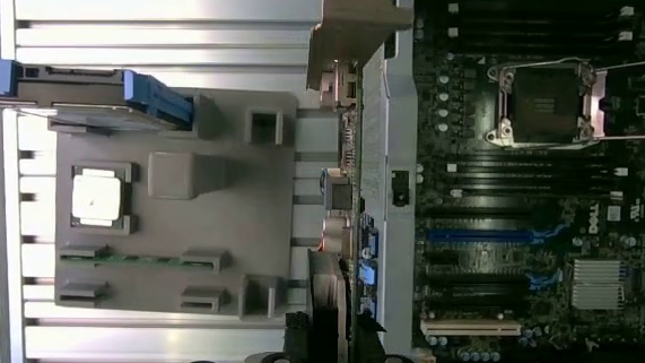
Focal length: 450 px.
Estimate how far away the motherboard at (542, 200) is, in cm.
39.5
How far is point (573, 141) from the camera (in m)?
0.388
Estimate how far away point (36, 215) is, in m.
0.416
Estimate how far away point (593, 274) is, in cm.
39.1
